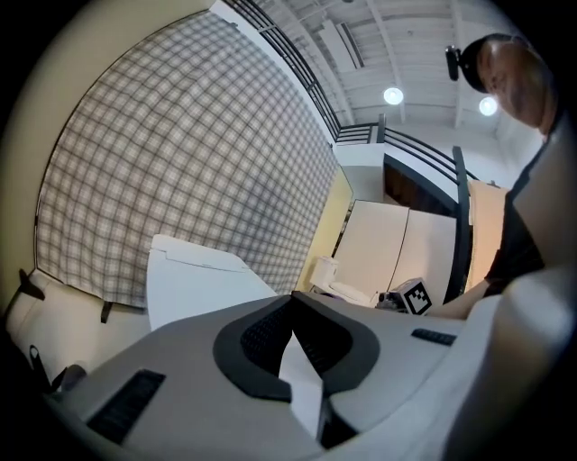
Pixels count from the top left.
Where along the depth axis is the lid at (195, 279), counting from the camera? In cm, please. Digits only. 30
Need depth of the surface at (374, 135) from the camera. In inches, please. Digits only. 94
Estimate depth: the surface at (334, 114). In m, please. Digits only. 2.61
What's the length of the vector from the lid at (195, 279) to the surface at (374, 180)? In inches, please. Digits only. 124
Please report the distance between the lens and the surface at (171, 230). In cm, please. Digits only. 52
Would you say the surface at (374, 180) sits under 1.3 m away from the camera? Nope.
